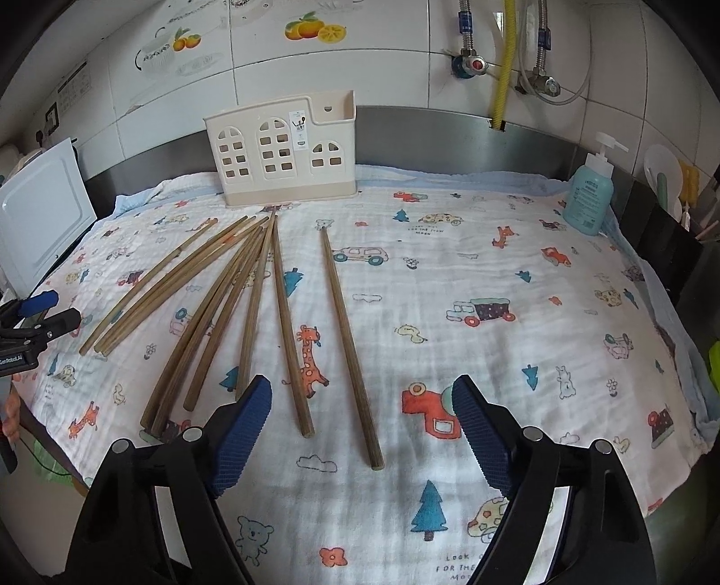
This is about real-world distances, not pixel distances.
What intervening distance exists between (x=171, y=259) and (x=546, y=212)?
516mm

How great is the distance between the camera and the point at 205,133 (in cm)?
37.2

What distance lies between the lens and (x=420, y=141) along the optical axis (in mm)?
391

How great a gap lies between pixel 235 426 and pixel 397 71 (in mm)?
496

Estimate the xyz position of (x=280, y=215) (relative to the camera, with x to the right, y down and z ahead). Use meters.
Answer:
(-0.096, -0.110, 0.315)

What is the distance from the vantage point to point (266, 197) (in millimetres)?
340

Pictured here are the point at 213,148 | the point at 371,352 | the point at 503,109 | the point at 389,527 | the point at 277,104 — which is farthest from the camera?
the point at 503,109

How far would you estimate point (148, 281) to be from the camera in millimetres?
243

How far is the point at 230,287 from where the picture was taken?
9.04 inches

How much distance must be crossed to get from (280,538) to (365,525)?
44 mm

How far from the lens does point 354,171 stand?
32.8cm

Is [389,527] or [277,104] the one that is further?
[277,104]

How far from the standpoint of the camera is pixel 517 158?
0.388 meters

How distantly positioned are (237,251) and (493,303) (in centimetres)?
24.5

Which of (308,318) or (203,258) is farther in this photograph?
(203,258)

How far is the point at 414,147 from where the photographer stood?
399mm

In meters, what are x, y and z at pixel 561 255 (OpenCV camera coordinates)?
(0.233, -0.058, 0.252)

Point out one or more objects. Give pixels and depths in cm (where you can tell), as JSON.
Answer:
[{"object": "blue soap bottle", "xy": [589, 194]}, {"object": "dark rack", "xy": [666, 251]}, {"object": "holder", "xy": [281, 153], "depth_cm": 29.5}]
